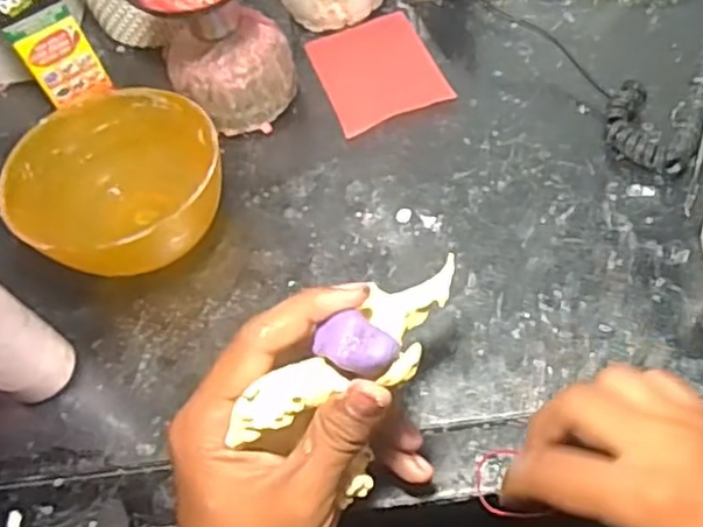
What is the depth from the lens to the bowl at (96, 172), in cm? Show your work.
Opposite edges: (0, 184), (222, 184)
Physical span parallel to the image plane ≈ 12.7 cm
Span in pixels = 222 − 0 = 222 px
Focal length ≈ 740 px
Distance from the camera = focal length × physical span ÷ span in pixels = 740 × 12.7 ÷ 222 = 42.3 cm
